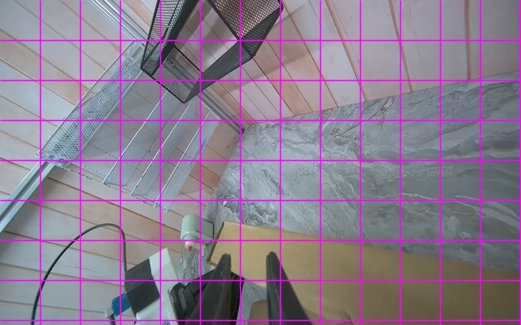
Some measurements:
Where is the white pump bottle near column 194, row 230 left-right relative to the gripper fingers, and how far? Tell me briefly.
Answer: Roughly 14.0 centimetres left.
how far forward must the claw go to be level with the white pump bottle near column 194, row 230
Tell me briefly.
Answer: 29.9 centimetres forward.
